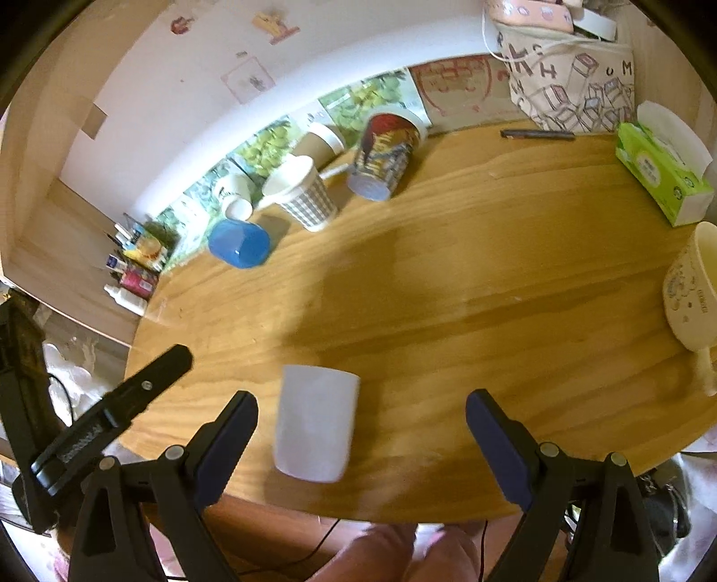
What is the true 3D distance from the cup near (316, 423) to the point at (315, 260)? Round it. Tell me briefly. Close to 20 centimetres.
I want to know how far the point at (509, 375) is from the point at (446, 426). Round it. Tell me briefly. ~6 centimetres
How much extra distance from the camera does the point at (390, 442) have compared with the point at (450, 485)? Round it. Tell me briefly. 3 centimetres farther.
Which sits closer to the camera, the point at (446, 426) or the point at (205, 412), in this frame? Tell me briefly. The point at (446, 426), it seems.
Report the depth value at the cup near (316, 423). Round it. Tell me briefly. 19 centimetres, roughly.
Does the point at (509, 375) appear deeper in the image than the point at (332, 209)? No.
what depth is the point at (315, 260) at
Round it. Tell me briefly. Approximately 32 centimetres.
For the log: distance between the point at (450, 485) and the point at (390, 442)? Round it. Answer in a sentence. I'd say 6 centimetres.
